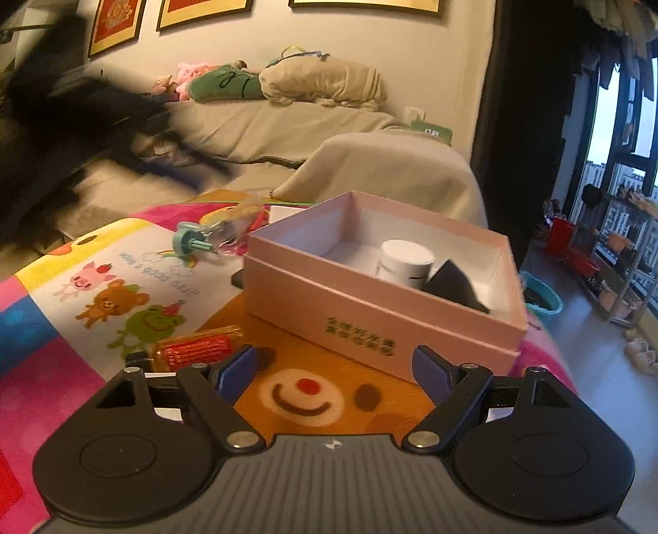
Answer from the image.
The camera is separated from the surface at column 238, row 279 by 27.7 centimeters.
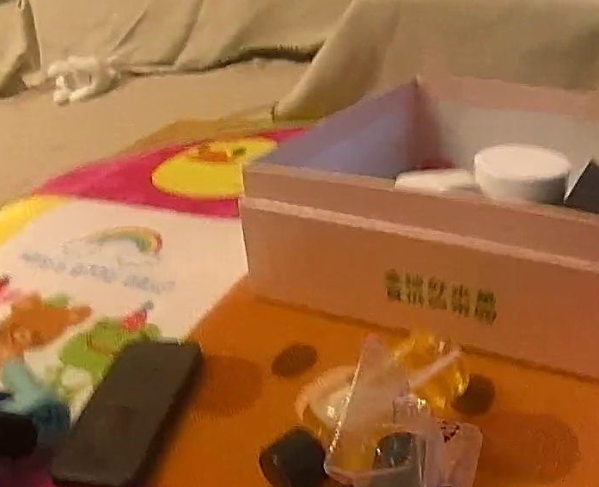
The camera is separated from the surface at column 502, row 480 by 19.5 centimeters.
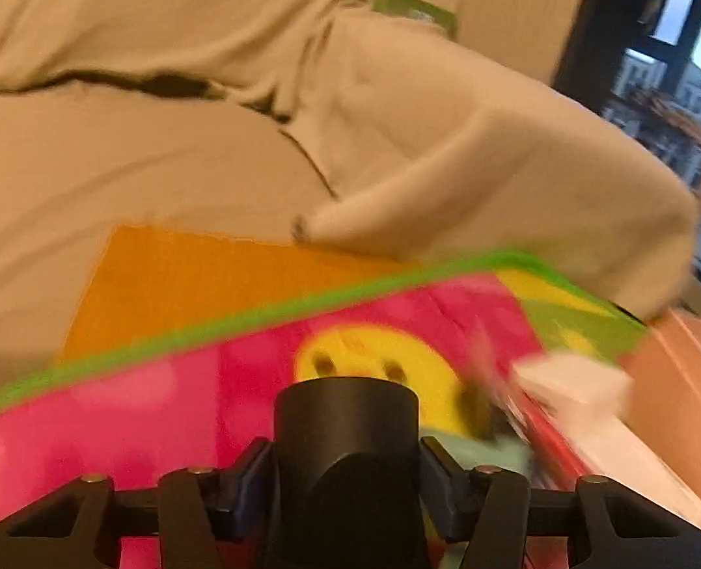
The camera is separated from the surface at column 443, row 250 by 34.0 centimeters.
